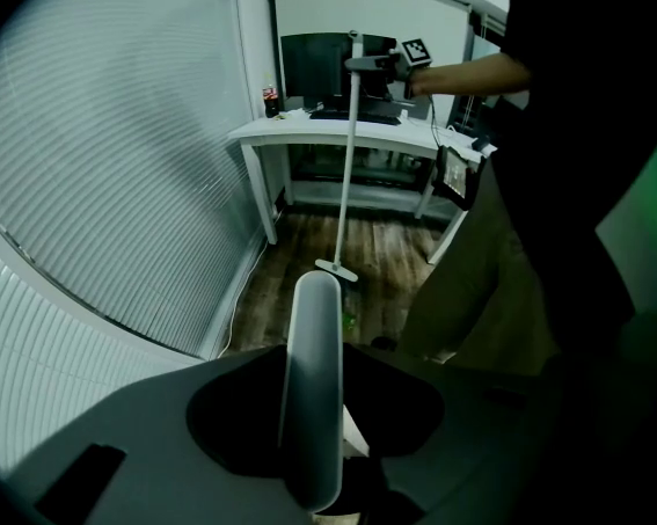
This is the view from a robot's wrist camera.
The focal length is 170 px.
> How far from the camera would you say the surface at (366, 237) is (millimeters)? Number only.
1269
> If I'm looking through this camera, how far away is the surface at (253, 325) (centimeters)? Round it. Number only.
83
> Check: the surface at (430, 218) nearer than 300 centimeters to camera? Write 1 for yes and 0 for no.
1
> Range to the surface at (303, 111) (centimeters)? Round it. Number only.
84
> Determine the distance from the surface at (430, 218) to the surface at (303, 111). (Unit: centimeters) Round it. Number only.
132
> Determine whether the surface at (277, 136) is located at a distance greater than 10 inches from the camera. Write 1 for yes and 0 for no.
1
